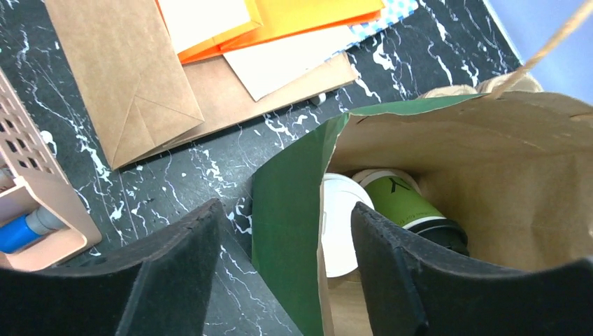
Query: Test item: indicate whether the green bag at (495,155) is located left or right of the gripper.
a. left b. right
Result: b. right
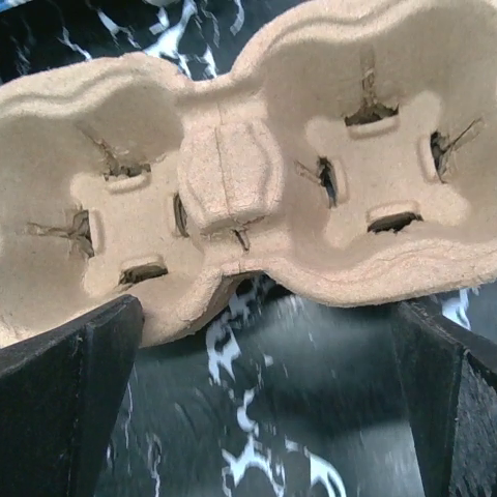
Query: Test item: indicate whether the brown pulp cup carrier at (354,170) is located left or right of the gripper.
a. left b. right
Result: b. right
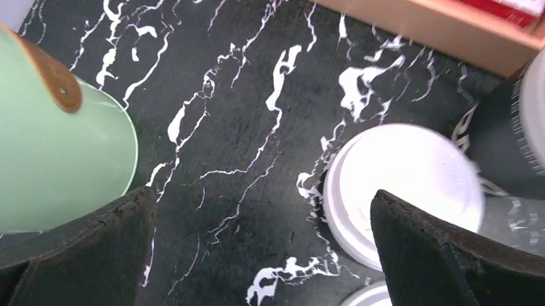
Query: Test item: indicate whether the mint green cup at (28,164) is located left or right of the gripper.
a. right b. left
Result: b. left
